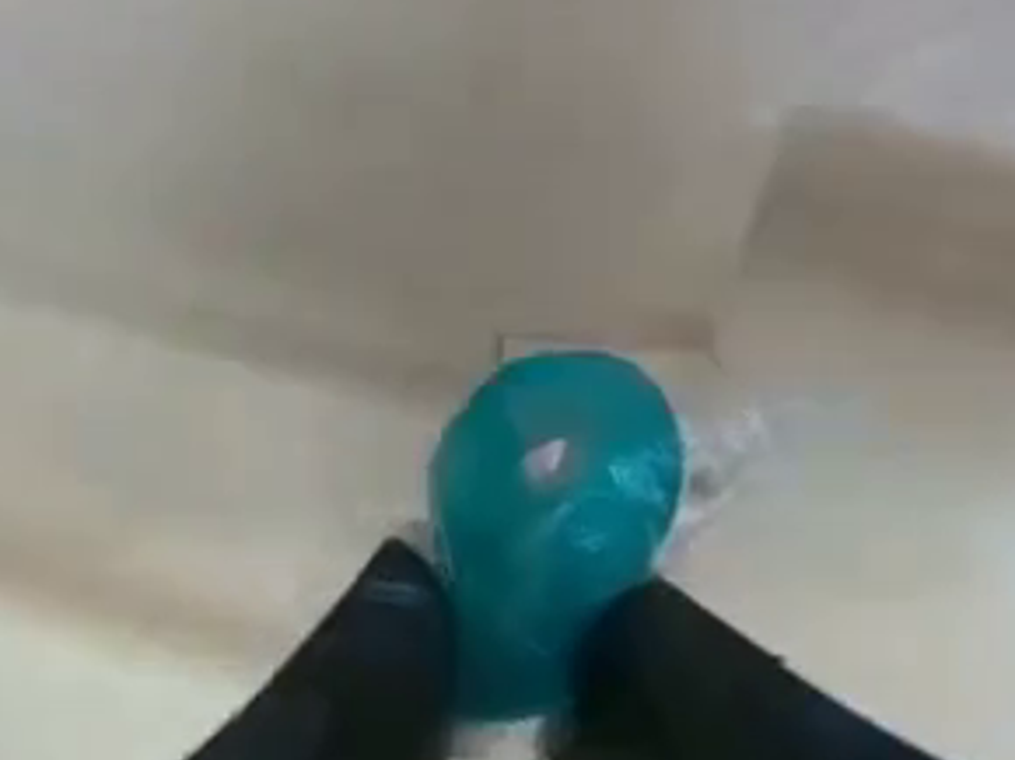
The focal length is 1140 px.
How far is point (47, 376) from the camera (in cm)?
14.3
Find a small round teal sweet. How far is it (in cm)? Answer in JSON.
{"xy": [544, 527], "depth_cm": 9.1}
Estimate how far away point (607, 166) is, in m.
0.126
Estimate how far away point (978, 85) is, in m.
0.118
